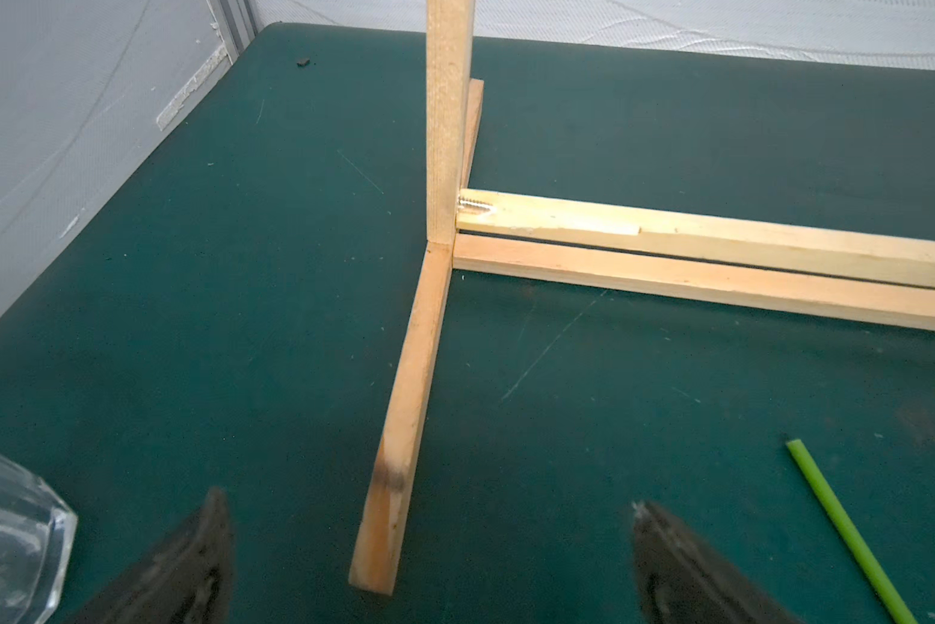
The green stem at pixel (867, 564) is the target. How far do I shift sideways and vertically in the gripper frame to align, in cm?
right: 14.1 centimeters, down: 4.4 centimeters

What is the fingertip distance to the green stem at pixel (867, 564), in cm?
about 14.9 centimeters

